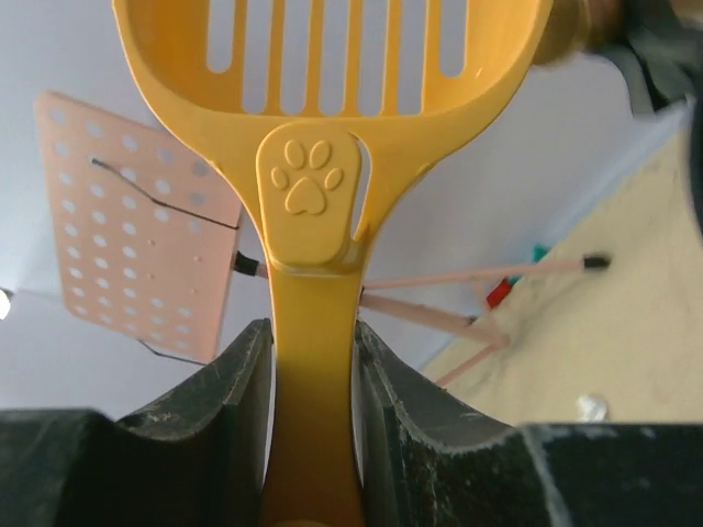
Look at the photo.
(1) Tell me how far into the scene pixel <15, 336> sits, measured from the camera. Roughly is fine. Reply in plain English.
Solution: Approximately 37 in.
(2) When you look at this photo, can you tell me which of the two, pixel <215, 405> or pixel <498, 73>, is positioned farther away from the camera that took it? Reply in plain English.
Solution: Pixel <498, 73>.
(3) Looking at this photo, is pixel <439, 277> farther from the camera than pixel <448, 251>? (yes/no)
Solution: no
(4) Determine the distance from pixel <439, 277> to pixel <448, 251>. Roughly is fine. Reply in plain English.
Solution: ~7 in
(5) need distance pixel <498, 73> to pixel <215, 405>
Roughly is fine. Reply in plain English.
Solution: Straight line: 4 in.
(6) Find the distance between pixel <105, 217> and the camera. Roughly is fine. Reply in plain English.
Solution: About 23 in.
(7) Using depth, how far is pixel <15, 336> from pixel <105, 217>? Roughly is fine. Reply in plain English.
Solution: It comes to 22 in.
(8) What depth would a depth sensor at the camera report for pixel <90, 240>? Roughly is fine. Reply in plain English.
Solution: Approximately 24 in.
